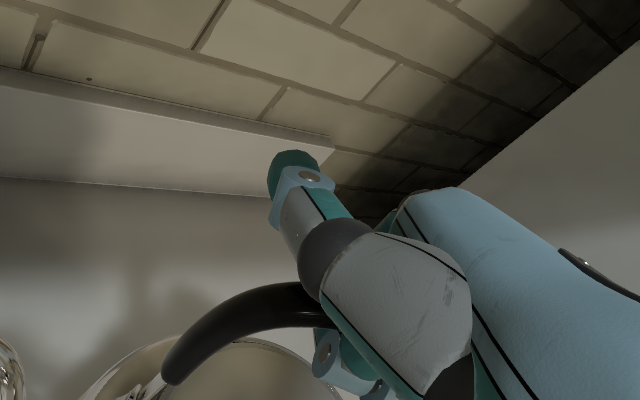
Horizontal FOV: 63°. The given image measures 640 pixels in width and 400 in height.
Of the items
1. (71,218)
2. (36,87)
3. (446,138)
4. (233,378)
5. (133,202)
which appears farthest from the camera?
(446,138)

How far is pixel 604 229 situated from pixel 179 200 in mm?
398

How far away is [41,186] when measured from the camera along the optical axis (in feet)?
1.389

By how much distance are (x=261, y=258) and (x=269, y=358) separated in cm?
30.5

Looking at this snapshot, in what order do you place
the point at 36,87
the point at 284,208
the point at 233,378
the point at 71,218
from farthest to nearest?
the point at 71,218 > the point at 36,87 > the point at 233,378 > the point at 284,208

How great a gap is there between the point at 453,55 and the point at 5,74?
416 millimetres

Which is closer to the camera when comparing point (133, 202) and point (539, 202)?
point (133, 202)

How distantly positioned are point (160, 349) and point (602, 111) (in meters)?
0.437

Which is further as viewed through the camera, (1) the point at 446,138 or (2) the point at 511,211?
(1) the point at 446,138

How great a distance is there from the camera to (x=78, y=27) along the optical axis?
0.351m

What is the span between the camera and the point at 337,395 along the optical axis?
24.8 centimetres

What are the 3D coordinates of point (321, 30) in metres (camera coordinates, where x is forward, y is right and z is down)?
(0.445, 0.001, -0.145)

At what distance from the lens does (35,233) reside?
395 millimetres

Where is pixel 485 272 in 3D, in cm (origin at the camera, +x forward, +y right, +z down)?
(10.0, 3.2, 1.4)

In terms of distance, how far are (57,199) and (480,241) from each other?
0.403 m

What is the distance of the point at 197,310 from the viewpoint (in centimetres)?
44.5

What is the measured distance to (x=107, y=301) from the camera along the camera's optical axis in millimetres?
398

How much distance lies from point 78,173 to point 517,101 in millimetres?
554

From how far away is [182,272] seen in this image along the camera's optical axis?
0.460m

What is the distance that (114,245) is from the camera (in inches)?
17.04

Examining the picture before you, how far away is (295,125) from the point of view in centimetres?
54.4

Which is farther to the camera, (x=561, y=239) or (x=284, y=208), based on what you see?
(x=561, y=239)

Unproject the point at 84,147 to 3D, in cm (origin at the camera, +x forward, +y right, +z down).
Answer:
(41.8, -19.0, -4.2)
